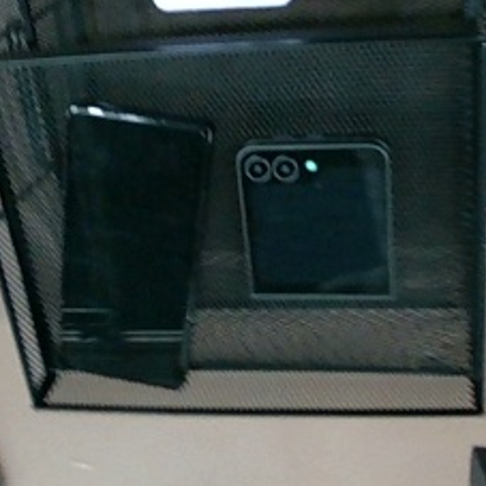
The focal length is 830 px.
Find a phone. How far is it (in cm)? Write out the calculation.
Pixel: (135, 168)
Edges: (64, 239), (198, 252)
Apparent span = √((198 - 64)² + (252 - 239)²) = 135 px
Real span ≈ 7.1 cm
Distance = focal length × real span / apparent span = 830 × 7.1 / 135 = 43.7 cm
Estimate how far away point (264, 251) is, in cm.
40.9
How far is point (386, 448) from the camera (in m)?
0.633
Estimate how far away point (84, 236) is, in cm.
43.0
